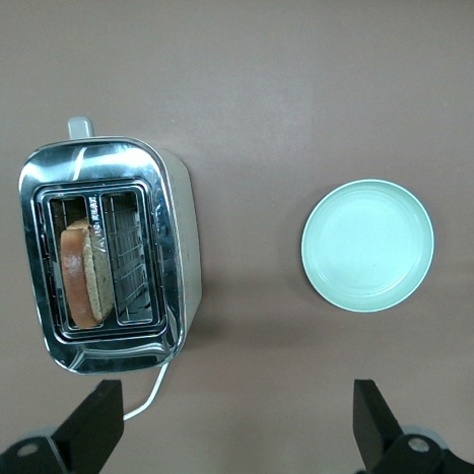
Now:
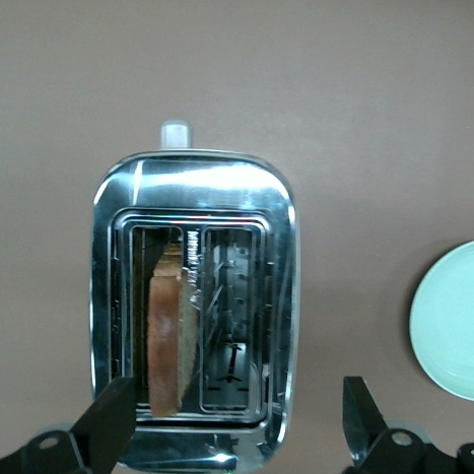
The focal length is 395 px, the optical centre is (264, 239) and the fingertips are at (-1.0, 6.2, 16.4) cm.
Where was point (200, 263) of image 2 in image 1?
[101, 219]
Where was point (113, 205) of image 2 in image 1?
[32, 184]
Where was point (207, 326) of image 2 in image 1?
[117, 266]
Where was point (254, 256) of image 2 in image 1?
[138, 209]
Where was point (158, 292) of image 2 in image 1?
[66, 239]
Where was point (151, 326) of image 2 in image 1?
[63, 262]
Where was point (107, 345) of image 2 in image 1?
[43, 285]
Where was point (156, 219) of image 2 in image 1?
[65, 191]
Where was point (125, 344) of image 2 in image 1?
[57, 284]
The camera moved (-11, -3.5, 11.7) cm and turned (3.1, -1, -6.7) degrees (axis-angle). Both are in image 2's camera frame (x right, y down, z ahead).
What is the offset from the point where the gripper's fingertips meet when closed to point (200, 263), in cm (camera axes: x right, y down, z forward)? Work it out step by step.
Match in image 1: (101, 219)
Lens distortion: small
Corrected for the turn = (101, 219) rotated by (-3.1, 1, 6.7) degrees = (112, 222)
Disparity in x = 112 - 200 = -88 px
Pixels from centre = 112 - 264 = -152 px
Depth = (focal length * move right - pixels from centre * move ahead) / disparity = (395 * (-11) - (-152) * 11.7) / (-88) = (-4345 - (-1778.4)) / (-88) = -2566.6 / (-88) = 29.2 cm
Right of the camera = (x - centre x) * depth / focal length = (200 - 264) * 29.2 / 395 = -4.7 cm
Down from the camera = (y - centre y) * depth / focal length = (263 - 239) * 29.2 / 395 = 1.8 cm
From the fingertips = (right, down, depth) - fingertips = (-4.7, 1.8, 29.2) - (-1.0, 6.2, 16.4) = (-3.7, -4.4, 12.8) cm
Between the fingers? no
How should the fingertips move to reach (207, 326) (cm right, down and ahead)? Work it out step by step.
Match in image 1: (117, 266)
Lens distortion: small
Corrected for the turn = (117, 266) rotated by (-3.1, 1, 6.7) degrees = (121, 270)
Disparity in x = 121 - 207 = -86 px
Pixels from centre = 121 - 264 = -143 px
Depth = (focal length * move right - pixels from centre * move ahead) / disparity = (395 * (-11) - (-143) * 11.7) / (-86) = (-4345 - (-1673.1)) / (-86) = -2671.9 / (-86) = 31.1 cm
Right of the camera = (x - centre x) * depth / focal length = (207 - 264) * 31.1 / 395 = -4.5 cm
Down from the camera = (y - centre y) * depth / focal length = (326 - 239) * 31.1 / 395 = 6.8 cm
From the fingertips = (right, down, depth) - fingertips = (-4.5, 6.8, 31.1) - (-1.0, 6.2, 16.4) = (-3.5, 0.6, 14.7) cm
Between the fingers? no
